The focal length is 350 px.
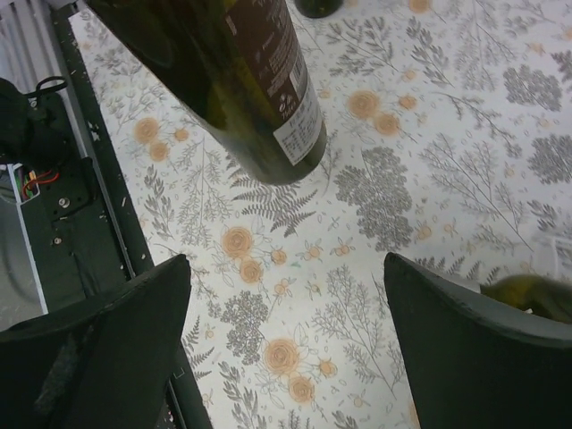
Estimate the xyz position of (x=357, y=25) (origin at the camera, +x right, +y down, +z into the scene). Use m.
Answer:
(0.093, -0.262, 0.472)

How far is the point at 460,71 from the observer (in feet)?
1.428

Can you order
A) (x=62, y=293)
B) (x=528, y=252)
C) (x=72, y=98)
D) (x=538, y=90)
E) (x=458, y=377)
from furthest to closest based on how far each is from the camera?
1. (x=72, y=98)
2. (x=62, y=293)
3. (x=538, y=90)
4. (x=528, y=252)
5. (x=458, y=377)

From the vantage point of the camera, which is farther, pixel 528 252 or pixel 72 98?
pixel 72 98

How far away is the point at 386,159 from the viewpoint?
0.431 m

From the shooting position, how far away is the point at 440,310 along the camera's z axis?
0.095 meters

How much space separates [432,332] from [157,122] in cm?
49.0

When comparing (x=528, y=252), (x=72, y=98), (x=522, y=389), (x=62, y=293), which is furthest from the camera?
(x=72, y=98)

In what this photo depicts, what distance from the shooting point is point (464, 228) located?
15.73 inches

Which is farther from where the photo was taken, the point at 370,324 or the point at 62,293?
the point at 62,293

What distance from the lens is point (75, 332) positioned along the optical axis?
2.83 inches

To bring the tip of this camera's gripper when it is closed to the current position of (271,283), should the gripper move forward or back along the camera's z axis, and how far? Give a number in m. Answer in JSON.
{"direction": "forward", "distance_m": 0.277}

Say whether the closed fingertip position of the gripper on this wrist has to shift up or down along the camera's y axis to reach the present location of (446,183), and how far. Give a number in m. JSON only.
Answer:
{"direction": "up", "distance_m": 0.060}

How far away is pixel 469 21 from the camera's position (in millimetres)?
445

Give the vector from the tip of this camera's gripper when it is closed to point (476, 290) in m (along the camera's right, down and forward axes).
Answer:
(0.166, 0.044, 0.156)

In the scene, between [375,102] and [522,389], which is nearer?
[522,389]

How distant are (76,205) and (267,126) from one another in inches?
16.05

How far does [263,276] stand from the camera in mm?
430

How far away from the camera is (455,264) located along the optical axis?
0.394 meters

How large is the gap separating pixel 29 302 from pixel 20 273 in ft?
0.149

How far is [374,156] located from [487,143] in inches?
5.24

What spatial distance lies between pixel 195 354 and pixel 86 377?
0.383m

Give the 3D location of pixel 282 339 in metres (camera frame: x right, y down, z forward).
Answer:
(-0.008, 0.142, 0.412)

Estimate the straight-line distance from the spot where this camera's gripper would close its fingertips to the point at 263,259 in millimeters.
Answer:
288

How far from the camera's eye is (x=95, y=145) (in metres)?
0.516

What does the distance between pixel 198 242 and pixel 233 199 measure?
0.071m

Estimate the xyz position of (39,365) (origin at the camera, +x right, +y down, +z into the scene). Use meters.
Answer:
(-0.044, 0.026, 0.060)
